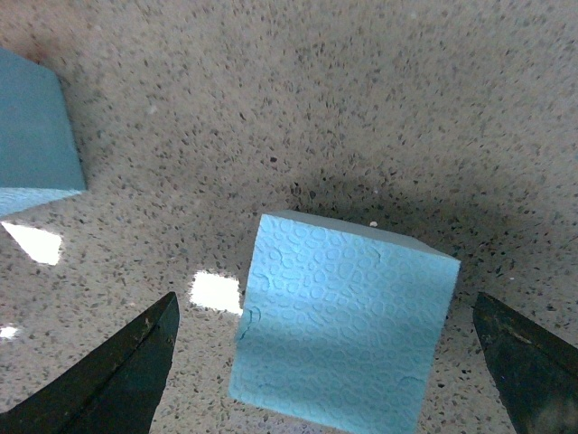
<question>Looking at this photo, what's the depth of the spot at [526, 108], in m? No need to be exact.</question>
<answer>0.15 m.</answer>
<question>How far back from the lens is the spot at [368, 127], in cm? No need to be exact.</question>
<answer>16 cm.</answer>
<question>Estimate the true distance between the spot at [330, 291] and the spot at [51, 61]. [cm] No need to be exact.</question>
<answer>18 cm.</answer>
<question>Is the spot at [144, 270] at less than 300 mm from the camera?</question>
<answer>Yes.</answer>
